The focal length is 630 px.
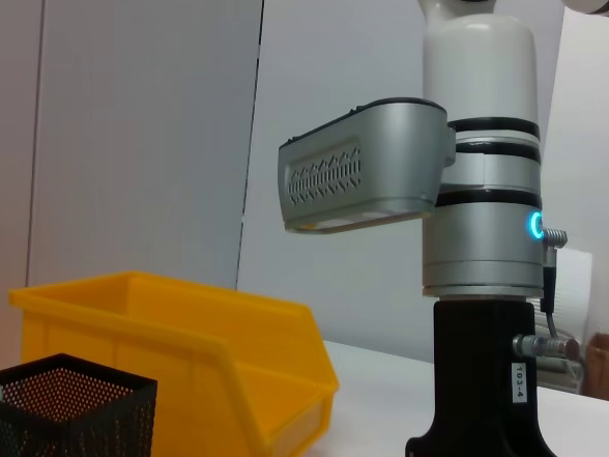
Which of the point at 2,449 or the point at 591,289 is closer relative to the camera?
the point at 2,449

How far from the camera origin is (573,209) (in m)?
2.85

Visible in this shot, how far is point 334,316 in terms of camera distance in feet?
2.94

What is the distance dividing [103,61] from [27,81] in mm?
97

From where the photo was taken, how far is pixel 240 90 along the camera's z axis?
87.3cm

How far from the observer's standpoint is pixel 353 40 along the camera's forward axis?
34.27 inches

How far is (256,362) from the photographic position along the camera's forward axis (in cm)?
53.1

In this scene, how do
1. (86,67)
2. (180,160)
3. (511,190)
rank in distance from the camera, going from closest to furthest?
(511,190)
(86,67)
(180,160)

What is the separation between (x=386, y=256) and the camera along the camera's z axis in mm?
869

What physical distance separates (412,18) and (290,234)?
337mm

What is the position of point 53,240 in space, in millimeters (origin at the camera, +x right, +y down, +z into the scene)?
(-229, 11, 581)

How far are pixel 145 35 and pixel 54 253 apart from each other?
0.814 ft

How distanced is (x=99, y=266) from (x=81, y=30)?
0.23 metres

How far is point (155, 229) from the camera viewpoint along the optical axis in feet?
2.38

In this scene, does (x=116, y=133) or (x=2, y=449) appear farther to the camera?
(x=116, y=133)

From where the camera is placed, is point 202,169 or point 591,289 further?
point 591,289

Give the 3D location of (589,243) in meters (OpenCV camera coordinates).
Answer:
(1.273, 0.065, 2.835)

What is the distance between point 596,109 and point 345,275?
2.34 meters

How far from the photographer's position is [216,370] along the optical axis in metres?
0.40

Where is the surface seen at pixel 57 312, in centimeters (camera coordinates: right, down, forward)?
(-17.4, 5.9, 44.7)

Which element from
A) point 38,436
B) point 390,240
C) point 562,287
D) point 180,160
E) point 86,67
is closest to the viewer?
point 38,436

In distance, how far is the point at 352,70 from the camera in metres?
0.87

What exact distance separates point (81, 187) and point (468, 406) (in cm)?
42.8
